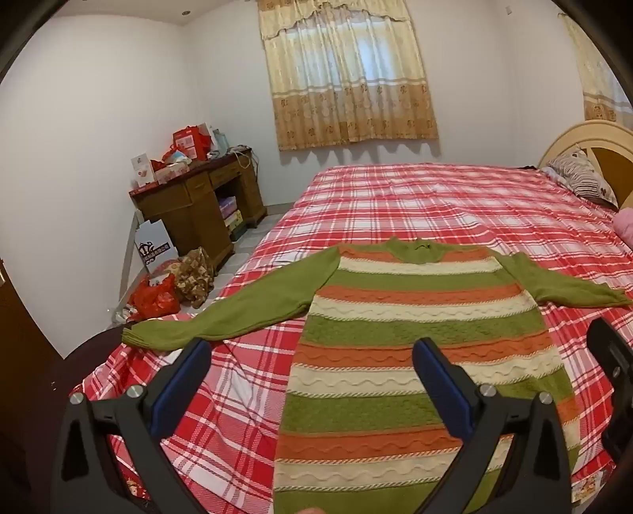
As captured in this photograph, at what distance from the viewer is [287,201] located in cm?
251.7

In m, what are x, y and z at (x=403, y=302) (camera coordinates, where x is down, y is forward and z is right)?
(0.054, 0.374, 0.154)

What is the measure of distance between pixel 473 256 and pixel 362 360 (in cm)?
34.7

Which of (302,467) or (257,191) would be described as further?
(257,191)

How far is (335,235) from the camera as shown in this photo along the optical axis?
0.61 meters

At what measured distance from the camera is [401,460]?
0.615 feet

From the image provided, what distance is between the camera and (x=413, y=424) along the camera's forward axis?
0.22 meters

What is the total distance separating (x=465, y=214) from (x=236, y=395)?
28.50 inches

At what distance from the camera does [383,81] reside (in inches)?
63.08

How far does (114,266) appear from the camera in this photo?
1323mm

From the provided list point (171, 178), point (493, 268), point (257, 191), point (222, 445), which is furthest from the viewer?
point (257, 191)

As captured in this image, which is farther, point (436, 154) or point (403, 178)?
point (436, 154)

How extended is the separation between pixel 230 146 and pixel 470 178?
2263mm

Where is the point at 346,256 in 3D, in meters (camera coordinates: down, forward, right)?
(-0.028, 0.499, 0.077)

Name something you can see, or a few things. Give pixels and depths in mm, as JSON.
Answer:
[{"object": "cluttered wooden desk", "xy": [198, 198], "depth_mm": 1515}, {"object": "striped sweater", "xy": [415, 328], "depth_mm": 320}]

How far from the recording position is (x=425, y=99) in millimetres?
1586

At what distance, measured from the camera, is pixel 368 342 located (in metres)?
0.32

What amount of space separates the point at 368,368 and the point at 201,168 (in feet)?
5.70
